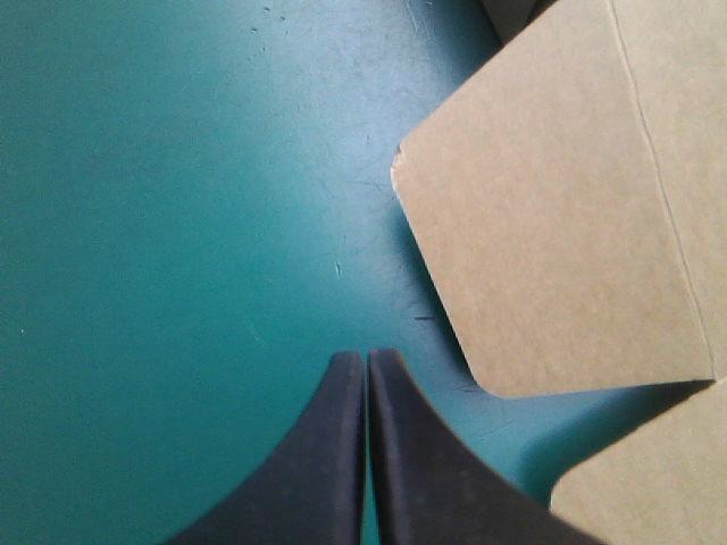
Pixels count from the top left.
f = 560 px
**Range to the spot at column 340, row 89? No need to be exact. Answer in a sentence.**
The camera is separated from the spot at column 340, row 89 by 30 cm.

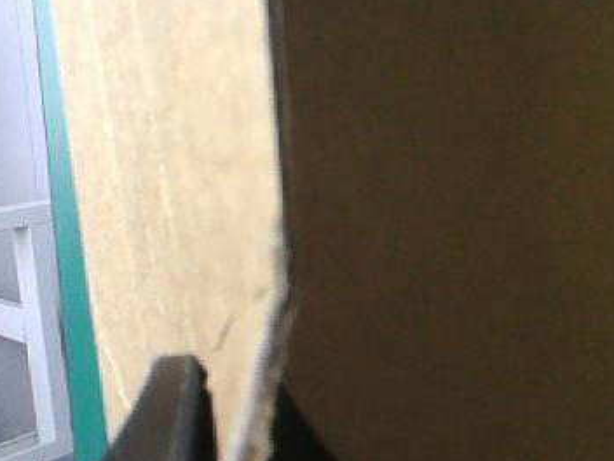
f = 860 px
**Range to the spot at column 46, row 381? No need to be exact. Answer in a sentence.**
The camera is separated from the spot at column 46, row 381 by 296 cm.

